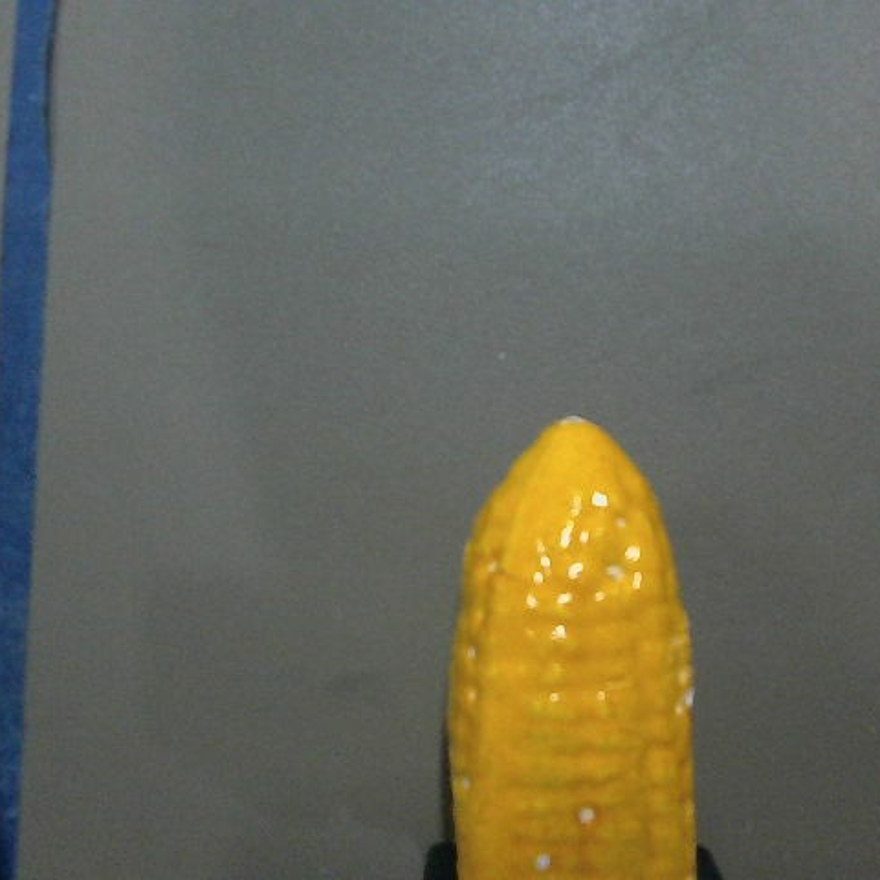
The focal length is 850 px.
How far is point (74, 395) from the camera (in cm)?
17.1
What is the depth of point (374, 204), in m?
0.17
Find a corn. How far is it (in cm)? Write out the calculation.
Location: (572, 673)
Edge pixels: (453, 652), (690, 647)
Apparent size = sqrt((690 - 453)^2 + (652 - 647)^2) = 237 px
Actual size: about 3.8 cm
Depth = focal length * actual size / apparent size = 850 * 3.8 / 237 = 13.6 cm
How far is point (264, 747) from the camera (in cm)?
17.1
